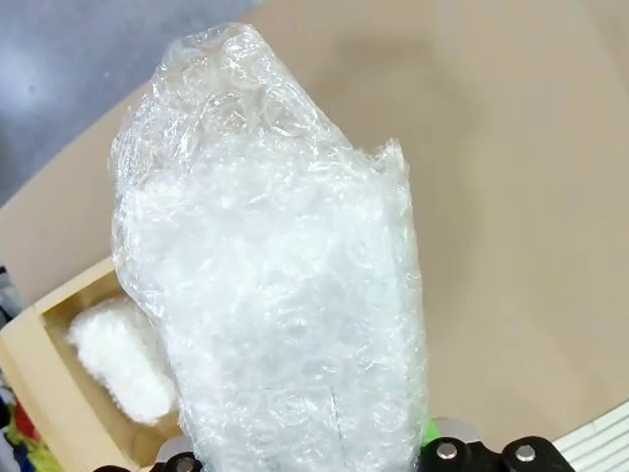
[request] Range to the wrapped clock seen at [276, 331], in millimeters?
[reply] ~94 millimeters
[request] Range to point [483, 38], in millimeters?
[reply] ~446 millimeters
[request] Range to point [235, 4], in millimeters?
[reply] ~1362 millimeters
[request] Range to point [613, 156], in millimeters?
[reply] ~445 millimeters
